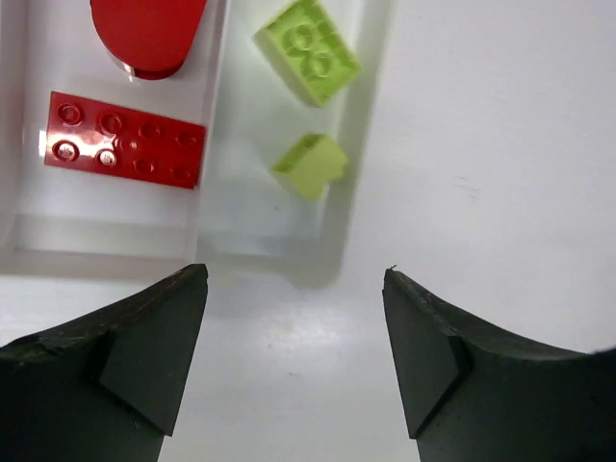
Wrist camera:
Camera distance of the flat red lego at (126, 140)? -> 17.3 cm
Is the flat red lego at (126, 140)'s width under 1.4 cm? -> nope
